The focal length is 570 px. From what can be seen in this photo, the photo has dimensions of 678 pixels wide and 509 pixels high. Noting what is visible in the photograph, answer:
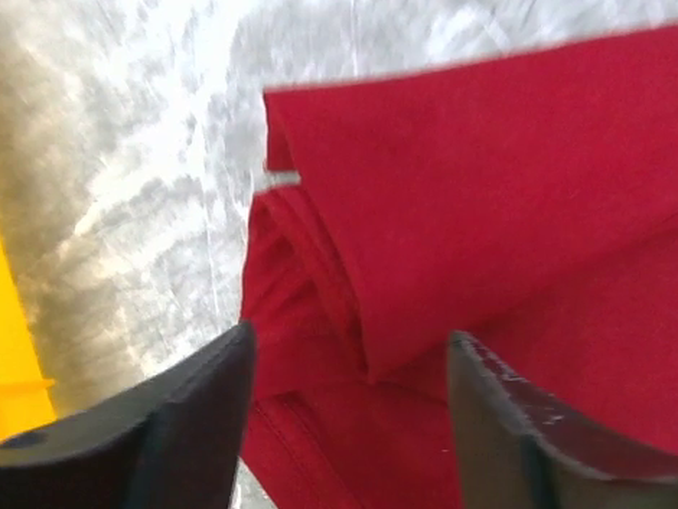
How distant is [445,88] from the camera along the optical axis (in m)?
0.22

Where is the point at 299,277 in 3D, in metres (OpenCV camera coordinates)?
(-0.014, 0.009, 0.212)

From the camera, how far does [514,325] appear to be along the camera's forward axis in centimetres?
21.3

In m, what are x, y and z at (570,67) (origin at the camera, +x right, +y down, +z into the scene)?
(0.091, -0.074, 0.219)

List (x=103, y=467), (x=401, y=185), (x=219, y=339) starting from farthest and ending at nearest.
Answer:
(x=401, y=185) → (x=219, y=339) → (x=103, y=467)

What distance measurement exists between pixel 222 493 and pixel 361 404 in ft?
0.31

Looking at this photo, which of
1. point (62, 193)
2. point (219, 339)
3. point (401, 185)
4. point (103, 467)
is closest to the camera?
point (103, 467)

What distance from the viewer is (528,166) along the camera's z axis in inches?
8.30

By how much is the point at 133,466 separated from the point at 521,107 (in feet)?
0.62

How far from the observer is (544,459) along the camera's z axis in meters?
0.07

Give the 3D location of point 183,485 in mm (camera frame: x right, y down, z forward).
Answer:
(-27, 41, 99)

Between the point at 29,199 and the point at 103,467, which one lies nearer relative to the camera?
the point at 103,467

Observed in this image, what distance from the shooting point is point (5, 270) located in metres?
0.23

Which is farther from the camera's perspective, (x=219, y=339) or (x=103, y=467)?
(x=219, y=339)

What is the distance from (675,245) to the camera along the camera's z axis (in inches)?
8.43

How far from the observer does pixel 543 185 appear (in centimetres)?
21.0

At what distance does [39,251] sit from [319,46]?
0.467 feet

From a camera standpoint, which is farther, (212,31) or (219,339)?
(212,31)

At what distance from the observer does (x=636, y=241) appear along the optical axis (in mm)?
213

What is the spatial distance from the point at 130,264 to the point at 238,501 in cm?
10.2

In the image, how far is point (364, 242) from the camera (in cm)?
19.8

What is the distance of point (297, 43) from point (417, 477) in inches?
7.17

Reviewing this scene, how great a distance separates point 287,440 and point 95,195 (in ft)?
0.41
